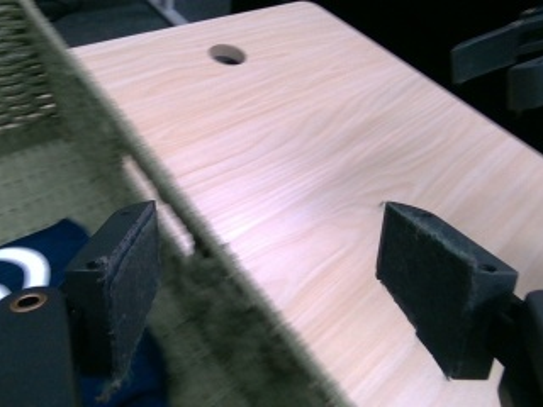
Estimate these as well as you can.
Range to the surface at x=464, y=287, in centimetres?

Estimated at 7.3 centimetres.

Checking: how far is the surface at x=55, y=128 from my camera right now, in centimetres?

32.7 centimetres from the camera.

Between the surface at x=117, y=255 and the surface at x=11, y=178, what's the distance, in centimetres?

I'd say 28.4 centimetres.

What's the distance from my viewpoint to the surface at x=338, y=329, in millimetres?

Around 286 millimetres.

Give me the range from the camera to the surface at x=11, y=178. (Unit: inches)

Estimated at 11.2 inches.

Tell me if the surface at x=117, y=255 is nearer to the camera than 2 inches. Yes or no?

no

